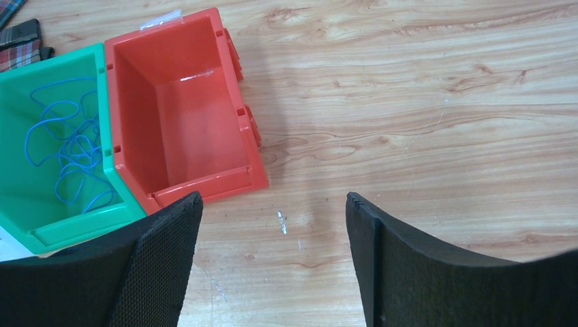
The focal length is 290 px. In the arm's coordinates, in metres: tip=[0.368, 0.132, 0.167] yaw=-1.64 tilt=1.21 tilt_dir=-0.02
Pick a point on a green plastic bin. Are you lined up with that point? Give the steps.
Green plastic bin: at (47, 223)
Spot straight below the gripper: (299, 231)
Gap right in the picture ≈ -0.255 m
Gap up in the picture ≈ 0.008 m
Picture right, in the arm's axes = (cos(yaw), sin(yaw)) = (cos(-1.64), sin(-1.64)) = (-0.069, -0.998)
Picture up, in the arm's axes = (-sin(yaw), cos(yaw)) = (0.998, -0.069)
Move = gap right × picture right + gap up × picture up = -0.255 × (-0.069, -0.998) + 0.008 × (0.998, -0.069) = (0.026, 0.254) m
Target = tip + move = (0.368, 0.132) + (0.026, 0.254) = (0.394, 0.386) m
Distance to move = √(0.026² + 0.254²) = 0.255 m
Lined up (within 0.02 m)? 0.255 ≥ 0.02, so no
